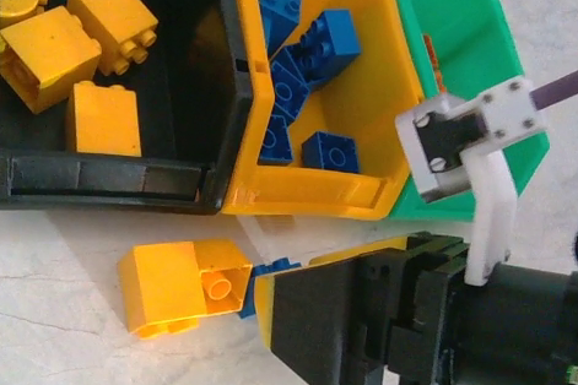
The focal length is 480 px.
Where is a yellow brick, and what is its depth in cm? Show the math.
Location: (48, 54)
Opposite edges: (9, 83), (81, 28)
Apparent span = sqrt((81 - 9)**2 + (83 - 28)**2) = 91 px
True span ~ 4.7 cm
Distance from the camera = focal length * true span / apparent span = 480 * 4.7 / 91 = 24.8 cm
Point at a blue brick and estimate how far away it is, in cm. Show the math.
Location: (327, 150)
Opposite edges: (302, 148), (356, 154)
Apparent span = sqrt((356 - 302)**2 + (154 - 148)**2) = 54 px
True span ~ 3.7 cm
Distance from the camera = focal length * true span / apparent span = 480 * 3.7 / 54 = 32.9 cm
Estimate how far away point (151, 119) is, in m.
0.288
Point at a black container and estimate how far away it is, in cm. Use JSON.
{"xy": [193, 87], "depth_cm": 26.7}
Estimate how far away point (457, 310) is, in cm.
18.0
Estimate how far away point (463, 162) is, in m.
0.182
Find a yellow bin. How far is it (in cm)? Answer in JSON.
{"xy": [378, 87], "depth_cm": 30.9}
